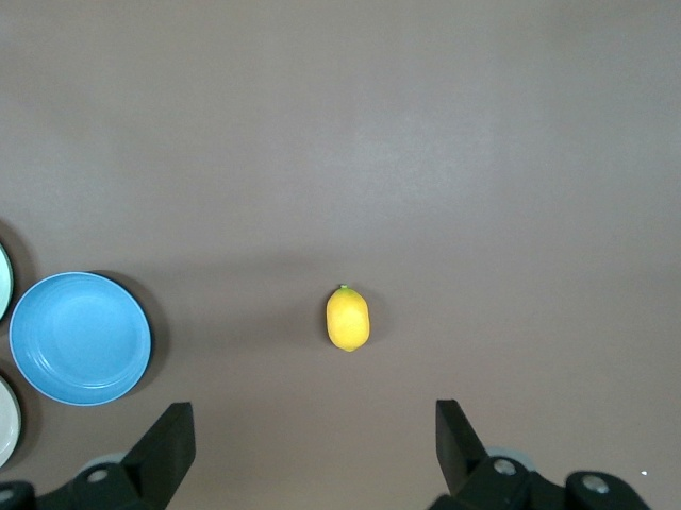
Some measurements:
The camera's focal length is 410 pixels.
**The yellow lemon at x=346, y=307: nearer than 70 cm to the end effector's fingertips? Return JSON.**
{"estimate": true}

